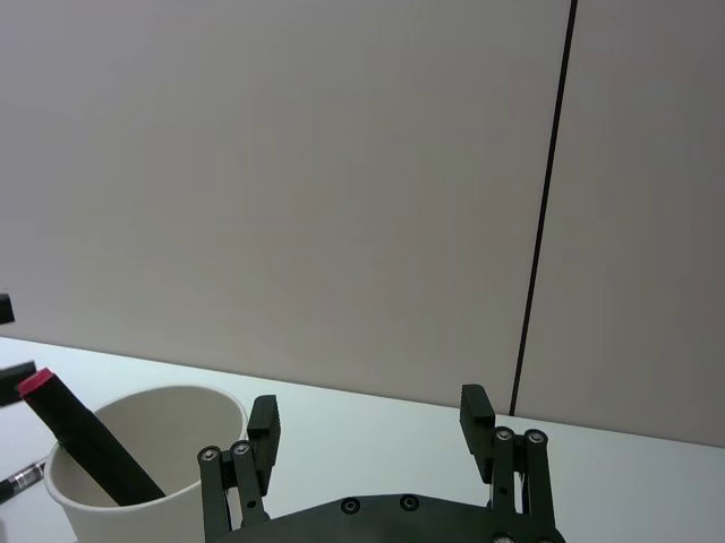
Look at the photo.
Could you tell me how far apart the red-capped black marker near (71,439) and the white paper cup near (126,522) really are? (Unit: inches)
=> About 2 in
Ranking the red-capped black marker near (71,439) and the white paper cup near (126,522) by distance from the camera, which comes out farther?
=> The red-capped black marker
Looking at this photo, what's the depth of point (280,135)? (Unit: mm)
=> About 369 mm
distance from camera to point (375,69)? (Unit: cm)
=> About 33 cm
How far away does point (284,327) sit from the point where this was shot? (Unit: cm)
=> About 44 cm
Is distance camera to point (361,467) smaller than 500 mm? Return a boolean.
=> True
